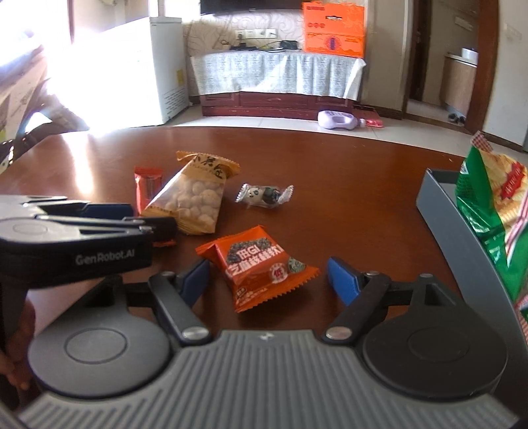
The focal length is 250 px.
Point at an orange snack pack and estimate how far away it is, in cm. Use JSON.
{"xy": [259, 271], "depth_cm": 12.7}
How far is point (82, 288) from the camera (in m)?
0.142
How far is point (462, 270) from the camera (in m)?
0.135
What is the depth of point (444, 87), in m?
2.511
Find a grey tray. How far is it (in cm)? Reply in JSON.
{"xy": [448, 234], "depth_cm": 15.9}
